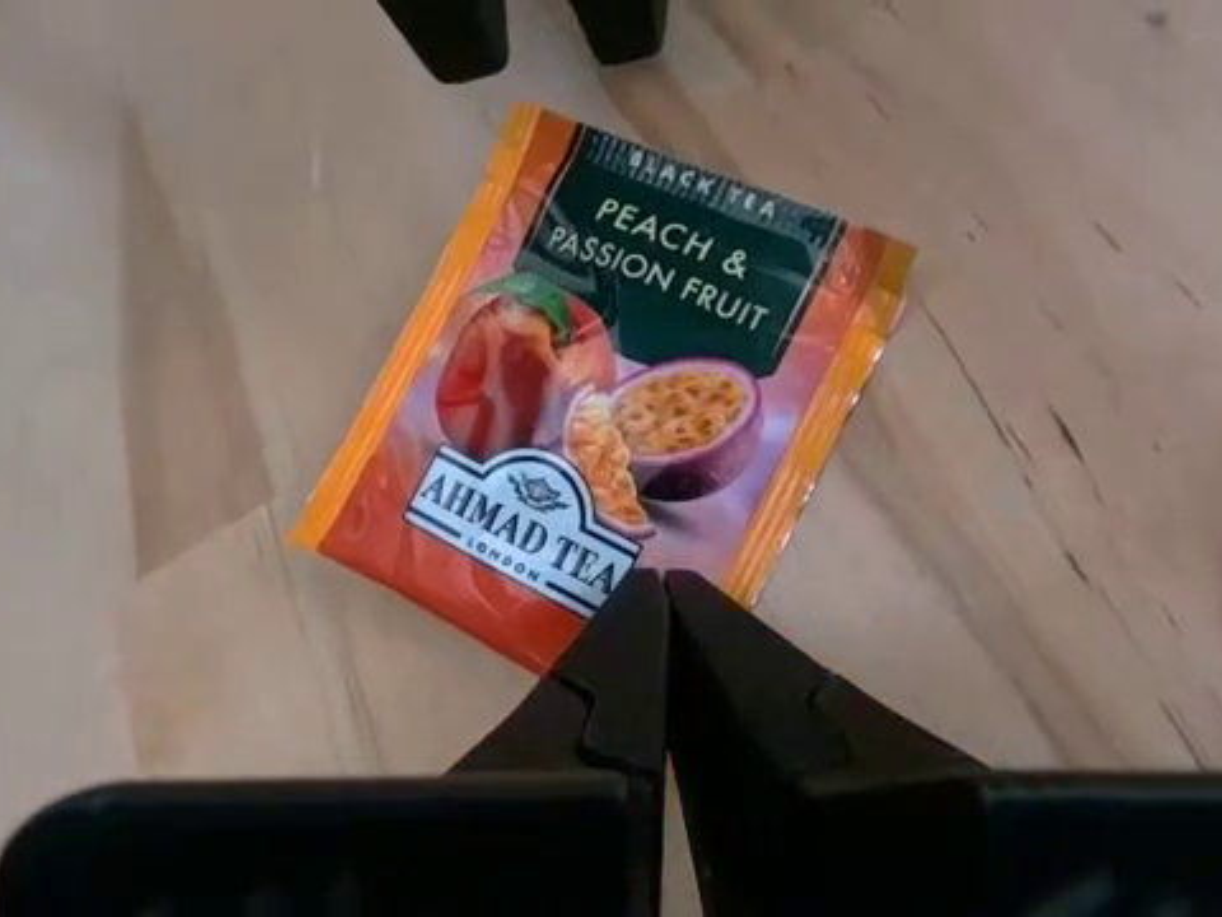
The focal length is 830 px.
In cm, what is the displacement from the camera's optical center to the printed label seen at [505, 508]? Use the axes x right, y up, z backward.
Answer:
[-1.2, -0.6, -10.7]
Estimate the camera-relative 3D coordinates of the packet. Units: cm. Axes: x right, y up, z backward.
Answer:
[0.5, 1.3, -10.7]
